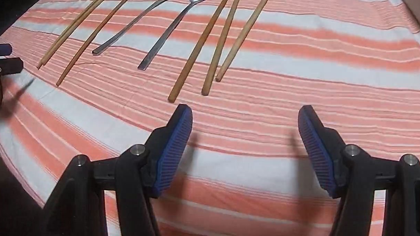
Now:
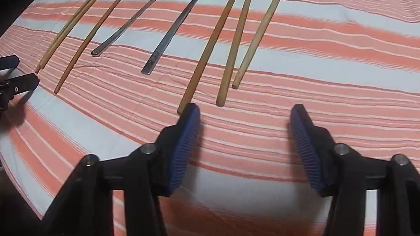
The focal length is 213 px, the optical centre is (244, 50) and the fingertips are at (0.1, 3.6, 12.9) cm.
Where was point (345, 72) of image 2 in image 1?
[315, 69]
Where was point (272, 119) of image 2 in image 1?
[249, 106]
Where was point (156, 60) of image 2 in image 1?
[151, 59]
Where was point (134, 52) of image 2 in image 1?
[131, 52]
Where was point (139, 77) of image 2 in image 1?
[135, 72]
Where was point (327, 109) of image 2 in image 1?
[299, 99]
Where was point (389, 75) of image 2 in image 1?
[358, 72]
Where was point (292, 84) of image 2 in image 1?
[268, 79]
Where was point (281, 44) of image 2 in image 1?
[259, 47]
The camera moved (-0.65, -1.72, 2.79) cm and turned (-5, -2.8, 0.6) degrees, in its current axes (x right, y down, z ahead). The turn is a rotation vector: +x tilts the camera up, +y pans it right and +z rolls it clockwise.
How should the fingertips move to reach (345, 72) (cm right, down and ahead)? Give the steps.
In image 1: (315, 69)
Lens distortion: significant, but it mostly cancels in the depth
With the camera's turn undone = (315, 69) rotated by (5, 2.8, -0.6) degrees = (327, 50)
Parallax in y = 50 − 72 = -22 px
Pixels from centre = 50 − 50 = 0 px
Depth = (focal length × move down − pixels from centre × move ahead) / parallax = (213 × (-1.72) − 0 × 2.79) / (-22) = (-366.36 − 0) / (-22) = -366.36 / (-22) = 16.7 cm
Right of the camera ≈ 8.7 cm
Down from the camera ≈ 1.8 cm
From the fingertips = (right, down, depth) − fingertips = (8.7, 1.8, 16.7) − (0.1, 3.6, 12.9) = (8.6, -1.8, 3.8) cm
Is that point where the fingertips would close? no
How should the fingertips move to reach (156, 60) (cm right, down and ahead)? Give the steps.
In image 1: (151, 59)
Lens distortion: small
With the camera's turn undone = (151, 59) rotated by (5, 2.8, -0.6) degrees = (163, 41)
Parallax in y = 41 − 60 = -19 px
Pixels from centre = 41 − 50 = -9 px
Depth = (focal length × move down − pixels from centre × move ahead) / parallax = (213 × (-1.72) − (-9) × 2.79) / (-19) = (-366.36 − (-25.11)) / (-19) = -341.25 / (-19) = 18.0 cm
Right of the camera ≈ -7.8 cm
Down from the camera ≈ 0.8 cm
From the fingertips = (right, down, depth) − fingertips = (-7.8, 0.8, 18.0) − (0.1, 3.6, 12.9) = (-7.9, -2.8, 5.1) cm
Is that point where the fingertips would close? no
